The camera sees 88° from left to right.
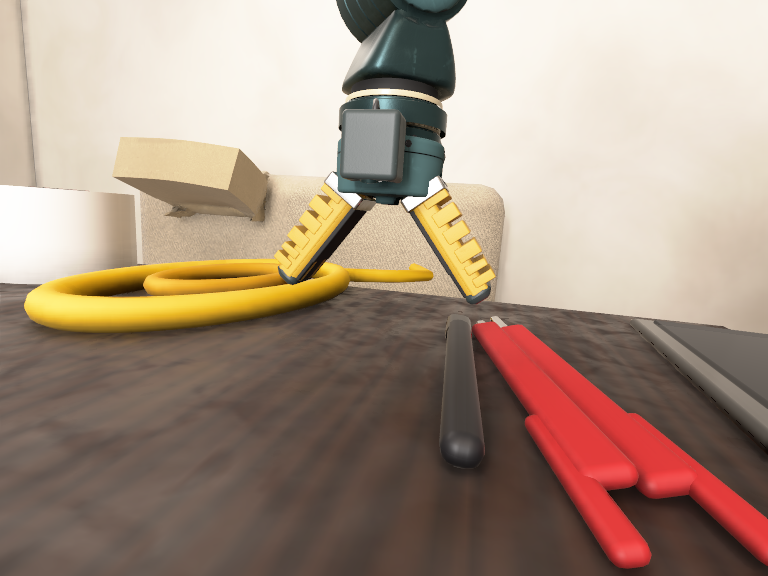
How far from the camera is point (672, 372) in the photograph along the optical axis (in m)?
0.280

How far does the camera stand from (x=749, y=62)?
1.252 meters

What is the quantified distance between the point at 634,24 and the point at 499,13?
43.6 cm

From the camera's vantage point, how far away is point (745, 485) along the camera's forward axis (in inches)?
6.17

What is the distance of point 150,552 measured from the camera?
10.9cm

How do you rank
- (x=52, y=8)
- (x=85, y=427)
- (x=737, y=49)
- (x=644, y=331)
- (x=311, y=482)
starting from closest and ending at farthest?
(x=311, y=482), (x=85, y=427), (x=644, y=331), (x=737, y=49), (x=52, y=8)

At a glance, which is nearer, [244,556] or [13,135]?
[244,556]

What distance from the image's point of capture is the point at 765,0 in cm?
122.0

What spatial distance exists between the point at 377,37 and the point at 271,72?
1618mm

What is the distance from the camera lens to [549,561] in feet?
0.377

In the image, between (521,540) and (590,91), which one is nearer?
(521,540)

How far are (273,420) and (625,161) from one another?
1.562 meters

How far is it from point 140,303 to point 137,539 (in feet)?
0.684

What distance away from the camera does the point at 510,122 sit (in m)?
1.434

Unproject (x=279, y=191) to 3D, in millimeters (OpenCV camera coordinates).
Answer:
(-371, -343, 1417)

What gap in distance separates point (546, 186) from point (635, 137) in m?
0.315

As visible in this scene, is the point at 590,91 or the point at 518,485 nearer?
the point at 518,485

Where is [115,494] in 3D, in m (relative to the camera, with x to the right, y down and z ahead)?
(-0.087, 0.067, 0.130)

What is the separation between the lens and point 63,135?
6.154 feet

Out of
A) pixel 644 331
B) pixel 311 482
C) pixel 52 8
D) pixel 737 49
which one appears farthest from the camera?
pixel 52 8

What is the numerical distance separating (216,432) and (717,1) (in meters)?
1.820

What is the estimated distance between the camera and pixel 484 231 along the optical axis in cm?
128.1

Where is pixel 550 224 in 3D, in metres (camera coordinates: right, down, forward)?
(0.609, -0.232, 1.458)
